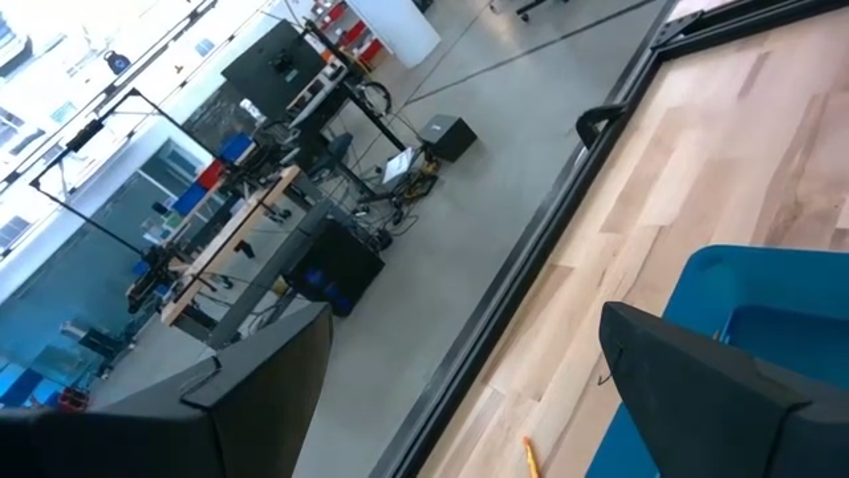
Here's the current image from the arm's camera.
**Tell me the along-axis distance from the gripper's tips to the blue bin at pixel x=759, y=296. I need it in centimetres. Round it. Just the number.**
21

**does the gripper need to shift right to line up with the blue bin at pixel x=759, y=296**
yes

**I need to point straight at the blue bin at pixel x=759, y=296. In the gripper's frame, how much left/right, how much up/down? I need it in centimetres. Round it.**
25 right / 10 down

